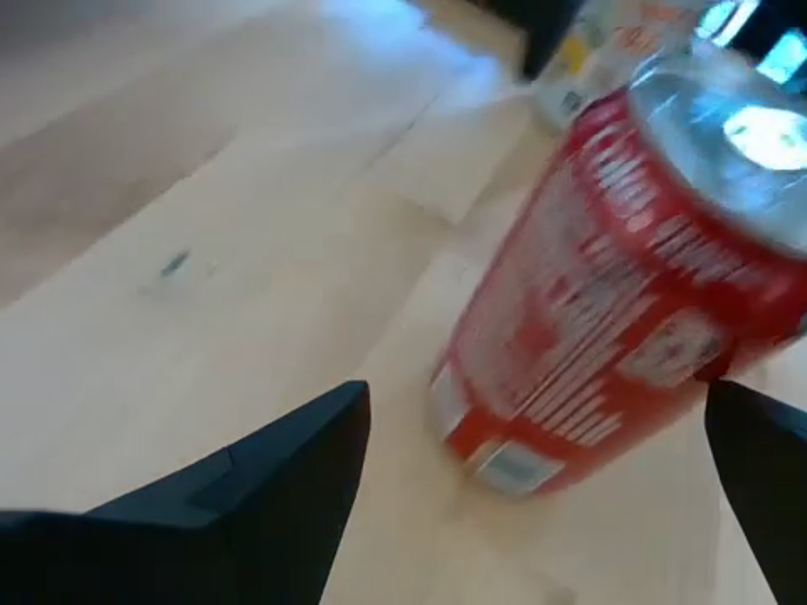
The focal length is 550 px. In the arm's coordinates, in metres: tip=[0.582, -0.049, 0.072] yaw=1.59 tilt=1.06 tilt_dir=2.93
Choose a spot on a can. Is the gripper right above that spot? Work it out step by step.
Can: pixel (629, 288)
Where the gripper would land: (427, 510)
Offset right in the picture ≈ 0.006 m
Offset up in the picture ≈ 0.011 m
Picture right, in the arm's axes = (cos(yaw), sin(yaw)) = (cos(1.59), sin(1.59)) = (-0.019, 1.000)
Picture up, in the arm's axes = (-sin(yaw), cos(yaw)) = (-1.000, -0.019)
Move = offset right · picture right + offset up · picture up = 0.006 · (-0.019, 1.000) + 0.011 · (-1.000, -0.019) = (-0.011, 0.006) m
Goal = tip + move = (0.582, -0.049) + (-0.011, 0.006) = (0.571, -0.043) m
Length of the move = √((-0.011)² + 0.006²) = 0.013 m
Lined up (within 0.02 m)? 0.013 < 0.02, so yes
